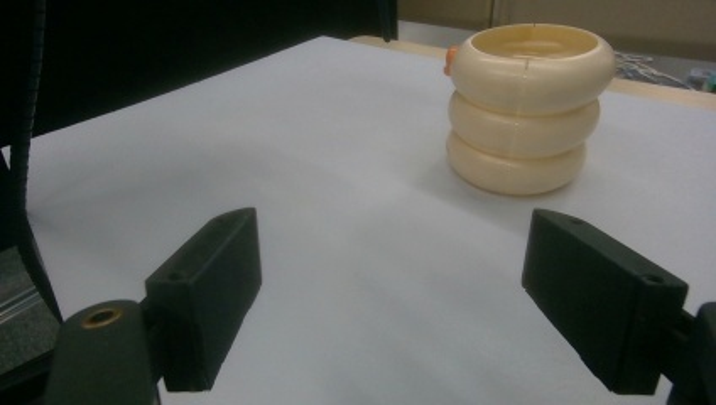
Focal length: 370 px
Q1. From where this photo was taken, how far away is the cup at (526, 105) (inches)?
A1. The camera is 8.7 in from the cup at (526, 105).

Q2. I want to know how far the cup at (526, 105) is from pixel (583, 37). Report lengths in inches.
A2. Estimated: 3.1 in.

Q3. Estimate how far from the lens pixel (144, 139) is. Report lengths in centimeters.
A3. 41.3 cm or so.

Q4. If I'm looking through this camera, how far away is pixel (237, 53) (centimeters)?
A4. 85.5 cm from the camera.

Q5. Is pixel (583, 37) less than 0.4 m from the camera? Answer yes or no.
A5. Yes

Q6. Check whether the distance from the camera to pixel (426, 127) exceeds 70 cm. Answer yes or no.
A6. No

